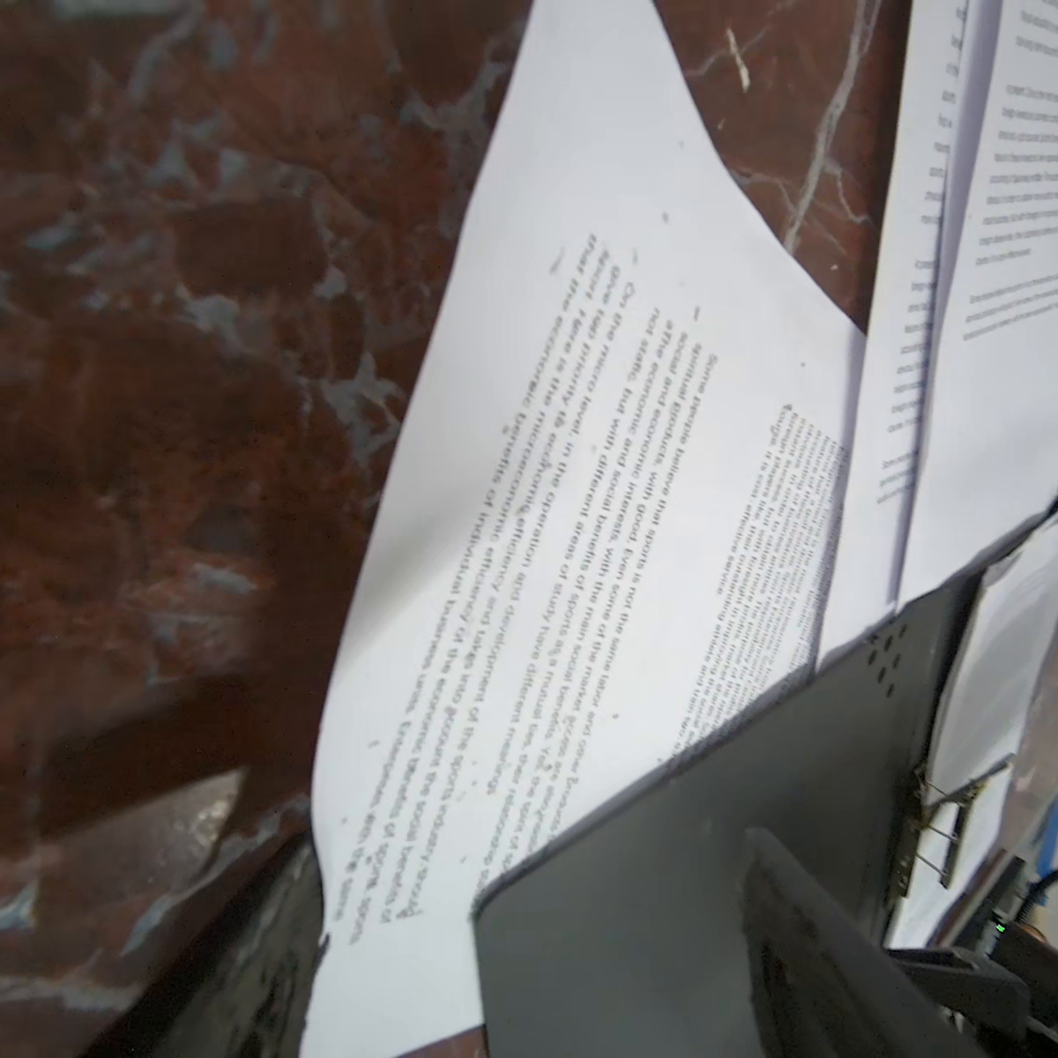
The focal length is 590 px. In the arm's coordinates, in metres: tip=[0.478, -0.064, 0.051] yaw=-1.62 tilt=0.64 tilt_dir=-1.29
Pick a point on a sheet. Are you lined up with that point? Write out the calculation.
Sheet: at (590, 597)
Going straight down, the gripper lands at: (424, 748)
Error right in the picture ≈ 0.043 m
Error up in the picture ≈ 0.021 m
Picture right, in the arm's axes = (cos(yaw), sin(yaw)) = (cos(-1.62), sin(-1.62)) = (-0.049, -0.999)
Picture up, in the arm's axes = (-sin(yaw), cos(yaw)) = (0.999, -0.049)
Move = error right · picture right + error up · picture up = 0.043 · (-0.049, -0.999) + 0.021 · (0.999, -0.049) = (0.019, -0.044) m
Target = tip + move = (0.478, -0.064) + (0.019, -0.044) = (0.497, -0.108) m
Length of the move = √(0.019² + (-0.044)²) = 0.048 m
Lined up (within 0.02 m)? 0.048 ≥ 0.02, so no
